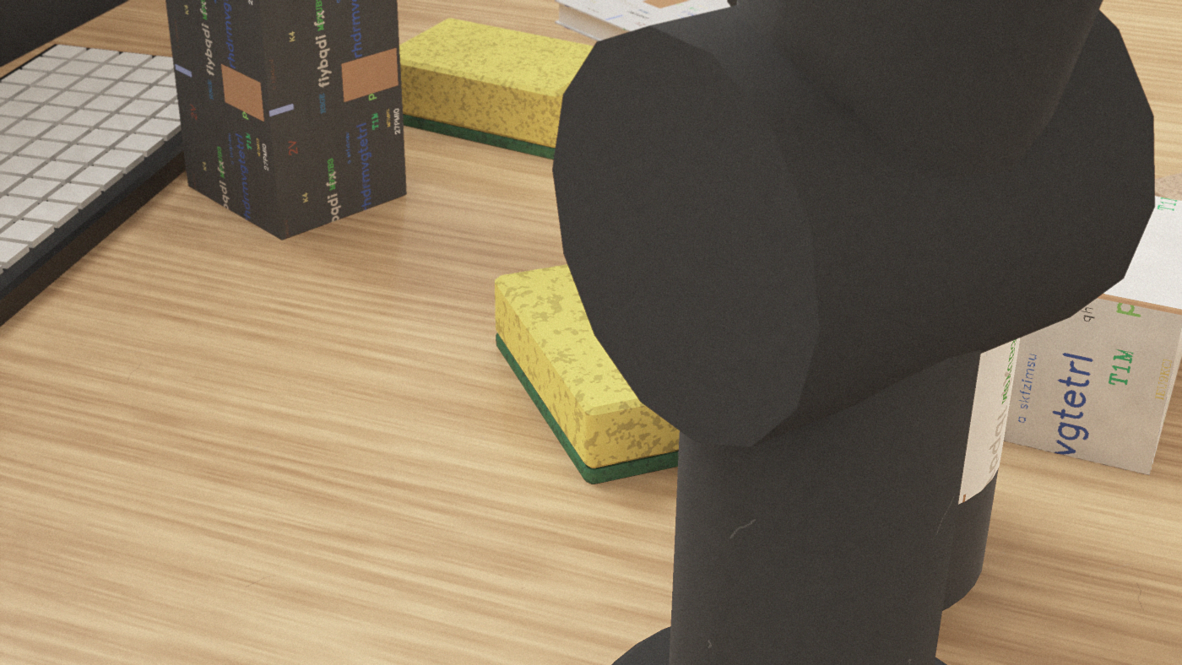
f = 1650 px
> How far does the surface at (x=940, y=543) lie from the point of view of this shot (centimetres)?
35.3 centimeters
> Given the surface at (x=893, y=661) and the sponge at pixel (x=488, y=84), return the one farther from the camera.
The sponge at pixel (x=488, y=84)
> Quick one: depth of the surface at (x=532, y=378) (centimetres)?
59.7 centimeters
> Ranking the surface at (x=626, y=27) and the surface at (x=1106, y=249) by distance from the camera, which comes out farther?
The surface at (x=626, y=27)
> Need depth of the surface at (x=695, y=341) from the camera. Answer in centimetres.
31.4 centimeters
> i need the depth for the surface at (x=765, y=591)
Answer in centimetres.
35.0 centimeters
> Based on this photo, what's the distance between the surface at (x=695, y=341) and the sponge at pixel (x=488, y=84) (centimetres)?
49.3 centimeters
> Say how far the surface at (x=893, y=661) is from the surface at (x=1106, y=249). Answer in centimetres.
10.1 centimeters
